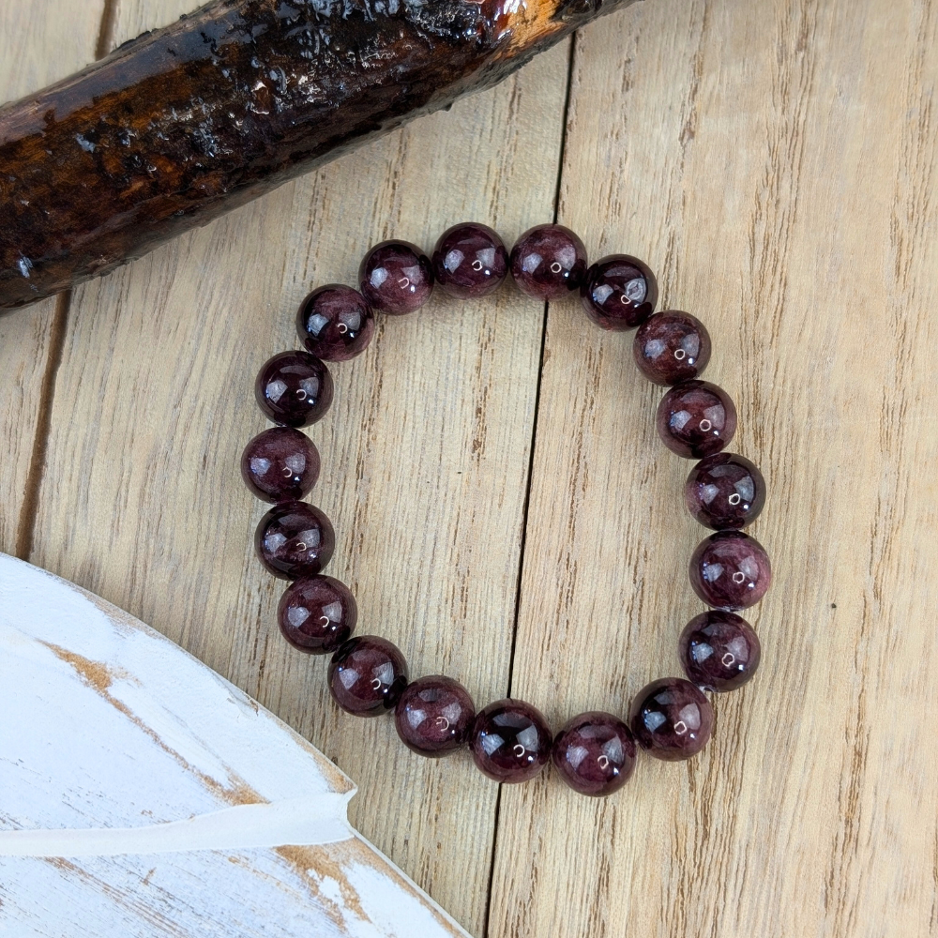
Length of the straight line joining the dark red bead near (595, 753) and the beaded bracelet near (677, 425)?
0.042 metres

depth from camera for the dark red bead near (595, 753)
0.165 metres

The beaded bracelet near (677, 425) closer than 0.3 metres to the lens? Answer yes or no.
Yes

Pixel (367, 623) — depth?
0.175 metres

